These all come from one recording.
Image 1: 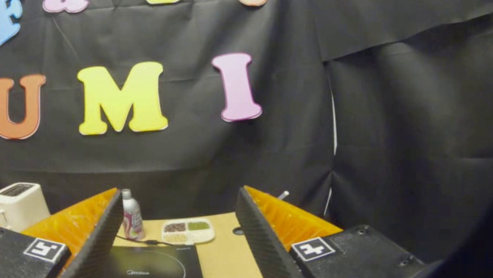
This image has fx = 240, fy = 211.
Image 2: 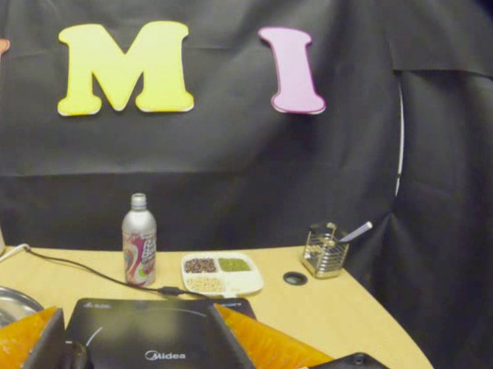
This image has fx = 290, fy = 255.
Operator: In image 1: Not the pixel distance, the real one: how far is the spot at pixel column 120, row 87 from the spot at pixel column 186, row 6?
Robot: ~0.502 m.
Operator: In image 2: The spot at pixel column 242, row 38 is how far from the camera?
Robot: ~0.726 m.
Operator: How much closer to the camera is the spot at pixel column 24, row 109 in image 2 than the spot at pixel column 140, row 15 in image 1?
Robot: 0.216 m.
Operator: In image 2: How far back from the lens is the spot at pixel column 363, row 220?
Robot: ~0.945 m.
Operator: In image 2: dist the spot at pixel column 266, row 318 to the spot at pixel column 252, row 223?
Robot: ~0.409 m.
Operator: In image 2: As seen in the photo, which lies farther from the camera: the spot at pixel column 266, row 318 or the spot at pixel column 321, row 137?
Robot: The spot at pixel column 321, row 137.
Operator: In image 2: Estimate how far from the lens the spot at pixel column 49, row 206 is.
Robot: ~0.628 m.
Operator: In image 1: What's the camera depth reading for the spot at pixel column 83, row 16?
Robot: ~0.684 m.
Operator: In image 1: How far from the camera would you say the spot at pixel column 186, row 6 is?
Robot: ~0.829 m.
